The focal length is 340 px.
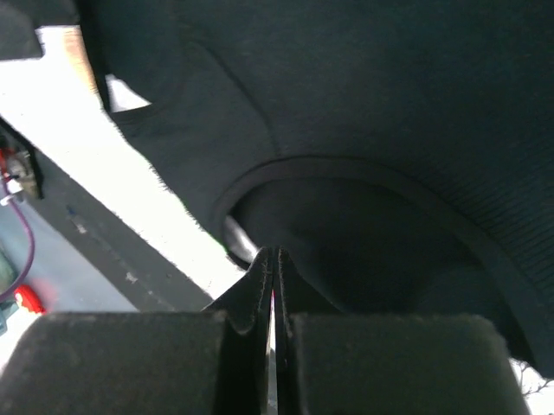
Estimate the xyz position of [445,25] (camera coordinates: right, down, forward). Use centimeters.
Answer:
(4.5, -5.0, 9.1)

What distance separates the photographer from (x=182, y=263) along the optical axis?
24.7 cm

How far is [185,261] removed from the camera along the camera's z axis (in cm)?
24.2

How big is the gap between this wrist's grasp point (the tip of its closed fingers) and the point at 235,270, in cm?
6.7

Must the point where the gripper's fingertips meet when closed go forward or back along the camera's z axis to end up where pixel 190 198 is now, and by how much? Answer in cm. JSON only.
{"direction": "forward", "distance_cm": 2.6}

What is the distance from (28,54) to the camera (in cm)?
11.5

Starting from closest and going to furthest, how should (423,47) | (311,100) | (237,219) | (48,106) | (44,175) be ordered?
(423,47), (311,100), (237,219), (48,106), (44,175)

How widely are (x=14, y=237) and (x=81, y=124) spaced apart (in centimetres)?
43.1

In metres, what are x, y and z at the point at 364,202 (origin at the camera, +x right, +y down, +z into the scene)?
(0.032, -0.003, 0.124)

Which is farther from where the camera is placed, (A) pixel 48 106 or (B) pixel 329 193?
(A) pixel 48 106

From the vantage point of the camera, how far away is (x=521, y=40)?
0.272 ft

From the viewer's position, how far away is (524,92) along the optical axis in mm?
87

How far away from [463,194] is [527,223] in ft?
0.060

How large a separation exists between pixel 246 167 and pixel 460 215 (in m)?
0.085

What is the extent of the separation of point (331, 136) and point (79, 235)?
328 millimetres

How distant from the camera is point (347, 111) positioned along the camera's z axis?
115 millimetres

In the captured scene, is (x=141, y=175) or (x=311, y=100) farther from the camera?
(x=141, y=175)

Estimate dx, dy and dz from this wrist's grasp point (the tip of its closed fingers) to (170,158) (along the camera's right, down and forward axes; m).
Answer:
(-0.054, -0.047, 0.027)

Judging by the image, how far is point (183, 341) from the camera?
33mm

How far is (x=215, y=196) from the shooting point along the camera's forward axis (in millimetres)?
163

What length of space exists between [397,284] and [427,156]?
5.2 centimetres

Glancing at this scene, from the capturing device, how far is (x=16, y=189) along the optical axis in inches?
16.27

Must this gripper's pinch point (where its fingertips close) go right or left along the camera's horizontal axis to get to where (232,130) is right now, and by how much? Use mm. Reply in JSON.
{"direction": "left", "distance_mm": 18}

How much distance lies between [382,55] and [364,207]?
0.051 meters

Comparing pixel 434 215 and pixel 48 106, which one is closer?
pixel 434 215

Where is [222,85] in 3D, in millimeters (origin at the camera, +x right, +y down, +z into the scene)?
(-23, -53, 143)

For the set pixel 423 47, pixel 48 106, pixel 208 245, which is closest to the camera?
pixel 423 47
